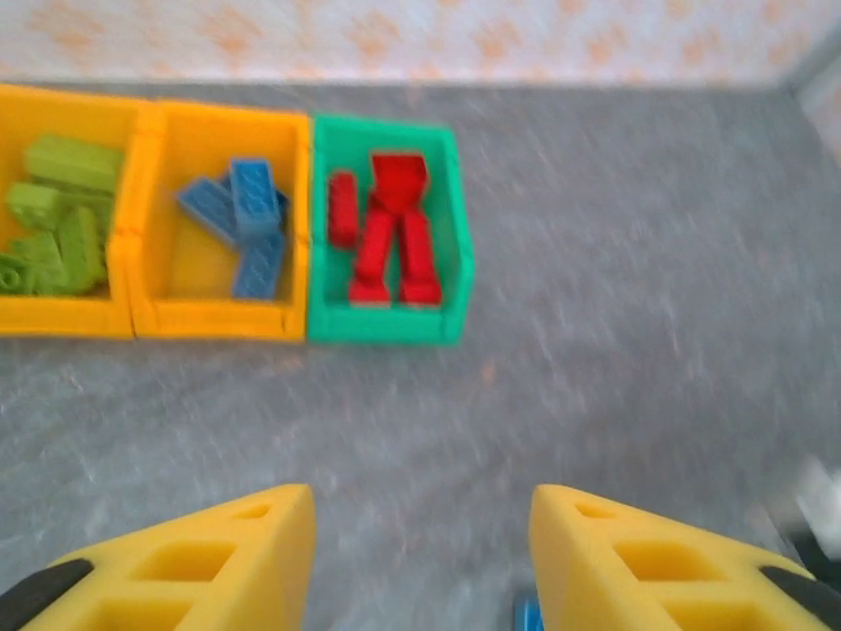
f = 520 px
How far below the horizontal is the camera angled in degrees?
62 deg
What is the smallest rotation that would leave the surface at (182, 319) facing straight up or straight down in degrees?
46 deg
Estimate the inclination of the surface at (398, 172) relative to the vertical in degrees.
78 deg
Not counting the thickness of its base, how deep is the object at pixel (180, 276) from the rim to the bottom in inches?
3.0 in
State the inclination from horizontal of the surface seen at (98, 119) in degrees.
82 deg
